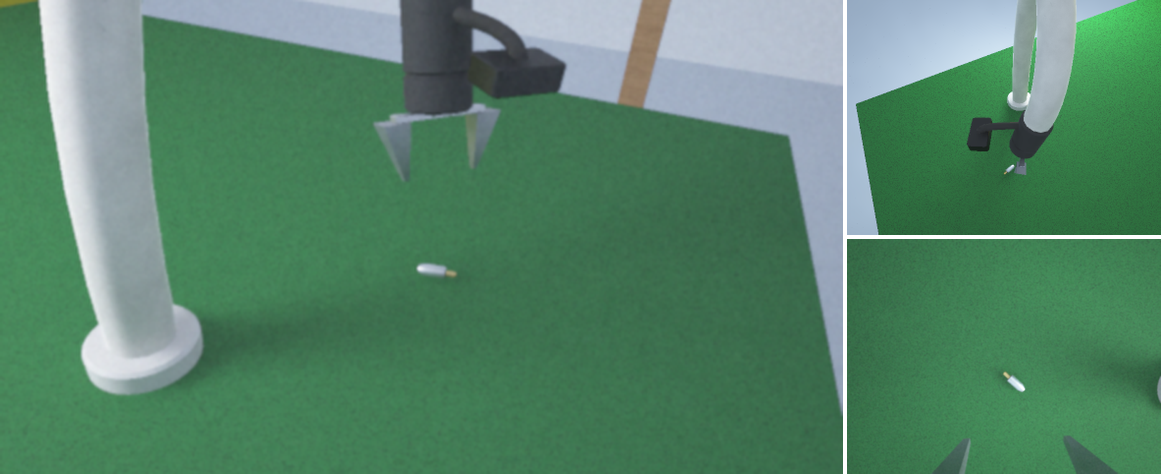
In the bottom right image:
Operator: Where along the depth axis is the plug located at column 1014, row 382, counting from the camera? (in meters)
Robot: 0.204m
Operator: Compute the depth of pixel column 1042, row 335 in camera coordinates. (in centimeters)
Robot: 21.3cm
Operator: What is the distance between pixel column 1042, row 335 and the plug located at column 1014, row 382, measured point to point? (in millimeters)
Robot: 82mm
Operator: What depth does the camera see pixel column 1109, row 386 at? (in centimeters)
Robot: 22.4cm
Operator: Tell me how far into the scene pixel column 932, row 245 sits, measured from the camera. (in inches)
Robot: 7.7in
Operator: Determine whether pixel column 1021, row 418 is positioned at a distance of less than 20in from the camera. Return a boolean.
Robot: true
